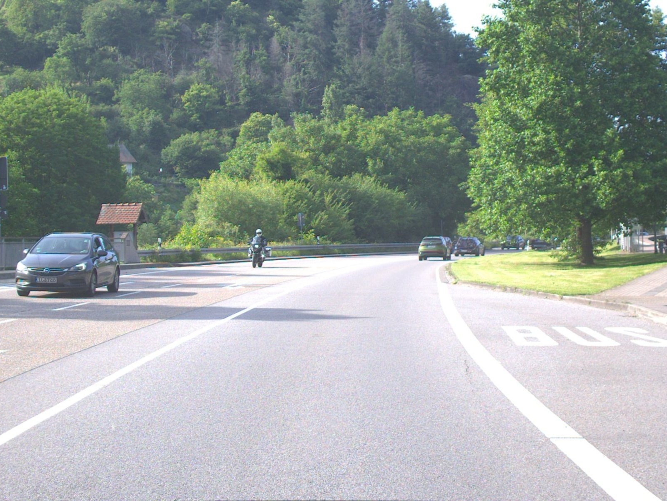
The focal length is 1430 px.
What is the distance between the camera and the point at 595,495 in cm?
845

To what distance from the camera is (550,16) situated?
2479 inches

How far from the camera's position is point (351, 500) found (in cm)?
831

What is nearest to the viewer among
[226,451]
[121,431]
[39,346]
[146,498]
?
[146,498]

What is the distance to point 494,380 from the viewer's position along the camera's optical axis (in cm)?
1519

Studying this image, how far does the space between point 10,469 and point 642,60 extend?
5590 cm

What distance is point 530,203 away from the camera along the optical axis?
60.9 m

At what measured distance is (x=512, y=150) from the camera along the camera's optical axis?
6275 cm

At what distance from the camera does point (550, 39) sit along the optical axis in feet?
204

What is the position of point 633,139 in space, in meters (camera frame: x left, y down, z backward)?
(-13.27, -4.88, -63.52)

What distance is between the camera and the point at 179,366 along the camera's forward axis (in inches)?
645

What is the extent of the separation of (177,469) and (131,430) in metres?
1.90

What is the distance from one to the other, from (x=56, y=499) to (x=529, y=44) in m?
57.5

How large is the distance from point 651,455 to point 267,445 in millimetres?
2729

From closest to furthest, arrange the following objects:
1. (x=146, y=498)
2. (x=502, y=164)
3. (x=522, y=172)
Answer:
(x=146, y=498) → (x=522, y=172) → (x=502, y=164)

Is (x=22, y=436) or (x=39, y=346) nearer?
(x=22, y=436)

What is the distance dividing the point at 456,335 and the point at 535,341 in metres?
1.40

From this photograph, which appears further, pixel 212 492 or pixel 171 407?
pixel 171 407

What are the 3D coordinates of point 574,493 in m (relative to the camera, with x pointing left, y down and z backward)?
(-1.44, 1.44, -8.58)

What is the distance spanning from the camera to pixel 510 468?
9426 mm

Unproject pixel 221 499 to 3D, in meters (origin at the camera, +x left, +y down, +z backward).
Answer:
(0.65, 1.43, -8.28)

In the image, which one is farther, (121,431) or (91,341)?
(91,341)

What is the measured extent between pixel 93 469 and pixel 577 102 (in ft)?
179
